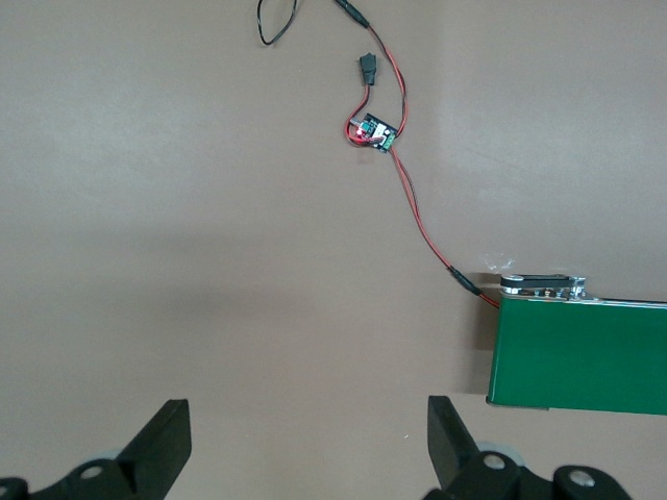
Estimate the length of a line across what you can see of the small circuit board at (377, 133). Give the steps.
True size ≈ 5.1 cm
Edge pixels: (361, 122), (392, 143)
Size in pixels = √((392 - 361)² + (143 - 122)²) = 37 px
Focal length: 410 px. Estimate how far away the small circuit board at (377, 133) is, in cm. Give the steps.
Depth = focal length × true size / size in pixels = 410 × 5.1 / 37 = 56.5 cm
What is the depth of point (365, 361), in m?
0.61
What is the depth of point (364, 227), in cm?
57.9
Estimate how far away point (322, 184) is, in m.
0.57
